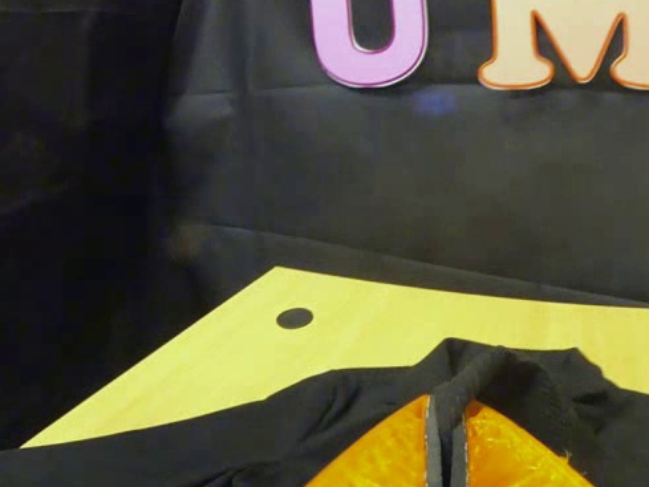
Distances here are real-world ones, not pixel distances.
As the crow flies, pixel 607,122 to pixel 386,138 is 15.4 inches.
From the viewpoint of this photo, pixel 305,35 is 31.2 inches away.
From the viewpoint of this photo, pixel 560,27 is 20.6 inches away.
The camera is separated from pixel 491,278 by 29.4 inches.
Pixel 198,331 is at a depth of 24.4 inches.
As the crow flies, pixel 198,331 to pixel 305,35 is 25.6 inches.
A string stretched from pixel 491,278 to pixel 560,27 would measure 20.1 inches.
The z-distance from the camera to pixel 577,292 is 25.6 inches.
